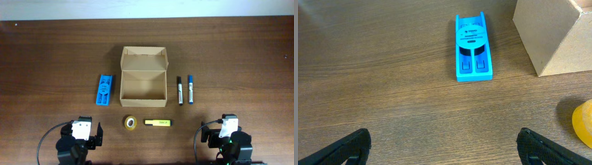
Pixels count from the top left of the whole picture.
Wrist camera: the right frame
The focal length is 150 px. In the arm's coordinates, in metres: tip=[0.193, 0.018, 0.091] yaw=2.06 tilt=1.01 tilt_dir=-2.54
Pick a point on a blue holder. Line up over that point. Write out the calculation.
Blue holder: at (472, 47)
Going straight down, the gripper lands at: (459, 153)
Error right in the picture ≈ 0.031 m
Error up in the picture ≈ 0.145 m
Picture right, in the arm's axes = (cos(yaw), sin(yaw)) = (cos(2.06), sin(2.06)) = (-0.470, 0.883)
Picture up, in the arm's axes = (-sin(yaw), cos(yaw)) = (-0.883, -0.470)
Move = error right · picture right + error up · picture up = 0.031 · (-0.470, 0.883) + 0.145 · (-0.883, -0.470) = (-0.143, -0.041) m
Target = tip + move = (0.193, 0.018) + (-0.143, -0.041) = (0.050, -0.023) m
Distance to move = √((-0.143)² + (-0.041)²) = 0.149 m
Lined up already (within 0.02 m)? 0.149 ≥ 0.02, so no
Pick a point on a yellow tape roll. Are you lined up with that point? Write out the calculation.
Yellow tape roll: at (583, 121)
Going straight down, the gripper lands at: (459, 153)
Error right in the picture ≈ 0.140 m
Error up in the picture ≈ 0.027 m
Picture right, in the arm's axes = (cos(yaw), sin(yaw)) = (cos(2.06), sin(2.06)) = (-0.470, 0.883)
Picture up, in the arm's axes = (-sin(yaw), cos(yaw)) = (-0.883, -0.470)
Move = error right · picture right + error up · picture up = 0.140 · (-0.470, 0.883) + 0.027 · (-0.883, -0.470) = (-0.090, 0.111) m
Target = tip + move = (0.193, 0.018) + (-0.090, 0.111) = (0.103, 0.129) m
Distance to move = √((-0.090)² + 0.111²) = 0.143 m
Lined up (within 0.02 m)? 0.143 ≥ 0.02, so no
